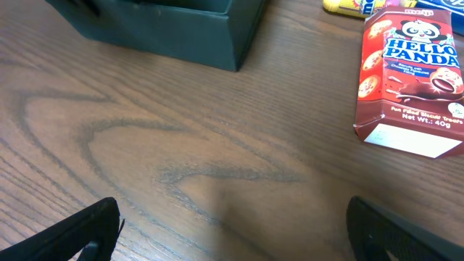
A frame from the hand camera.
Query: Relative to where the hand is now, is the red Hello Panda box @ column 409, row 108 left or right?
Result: right
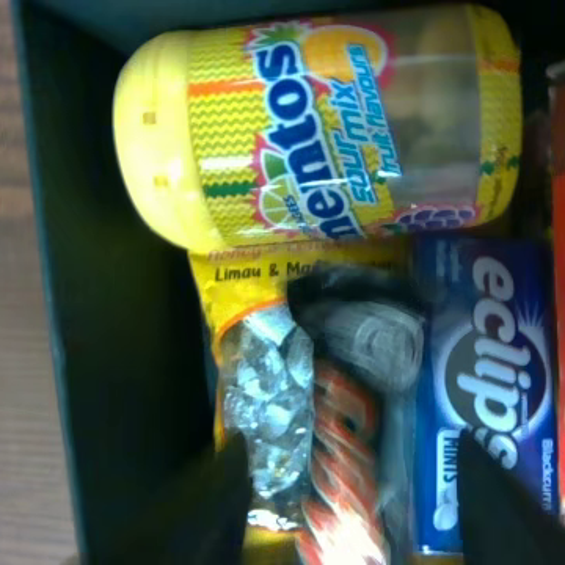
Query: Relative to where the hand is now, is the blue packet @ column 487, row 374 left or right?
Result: right
